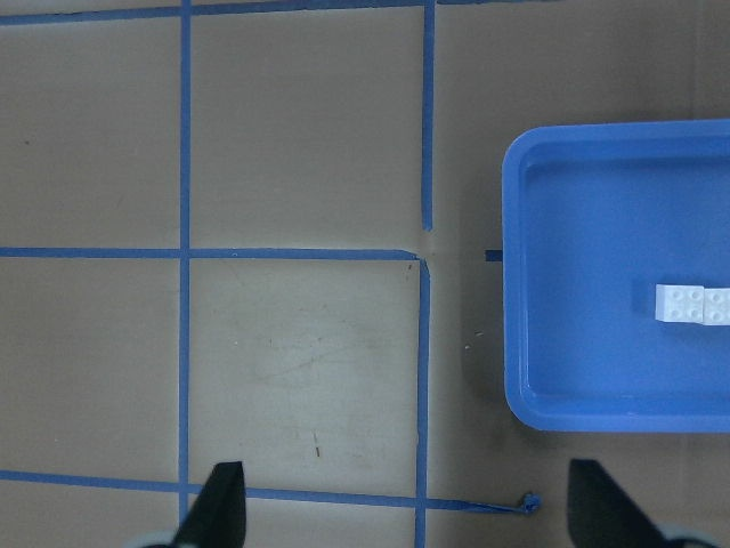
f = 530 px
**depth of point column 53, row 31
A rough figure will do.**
approximately 54 cm

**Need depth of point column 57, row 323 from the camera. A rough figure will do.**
approximately 55 cm

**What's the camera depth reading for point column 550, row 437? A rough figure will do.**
approximately 50 cm

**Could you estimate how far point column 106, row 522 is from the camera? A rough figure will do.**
approximately 55 cm

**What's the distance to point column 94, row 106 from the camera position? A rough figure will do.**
approximately 54 cm

